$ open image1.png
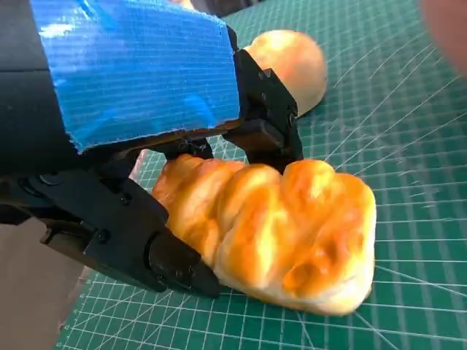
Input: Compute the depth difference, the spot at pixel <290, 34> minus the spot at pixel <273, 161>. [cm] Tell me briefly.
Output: By about 6.8 centimetres.
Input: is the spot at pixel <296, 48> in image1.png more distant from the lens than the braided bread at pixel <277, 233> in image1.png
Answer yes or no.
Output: Yes
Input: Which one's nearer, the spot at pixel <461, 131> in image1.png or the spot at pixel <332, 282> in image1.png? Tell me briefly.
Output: The spot at pixel <332, 282> in image1.png is closer.
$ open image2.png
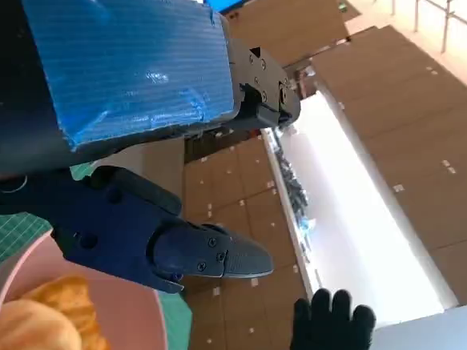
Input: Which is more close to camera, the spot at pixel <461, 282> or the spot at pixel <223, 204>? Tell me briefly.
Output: Closer: the spot at pixel <461, 282>
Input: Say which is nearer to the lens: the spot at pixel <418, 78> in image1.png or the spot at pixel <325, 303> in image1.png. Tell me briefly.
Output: The spot at pixel <325, 303> in image1.png is closer.
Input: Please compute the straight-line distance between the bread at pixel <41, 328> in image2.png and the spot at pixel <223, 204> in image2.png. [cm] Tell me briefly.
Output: Approximately 228.3 centimetres.
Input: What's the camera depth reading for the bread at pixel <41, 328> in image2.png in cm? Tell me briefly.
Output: 21.6 centimetres.
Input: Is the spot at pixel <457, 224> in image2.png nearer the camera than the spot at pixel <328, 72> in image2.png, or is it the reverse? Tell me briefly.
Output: Looks like the spot at pixel <457, 224> in image2.png.
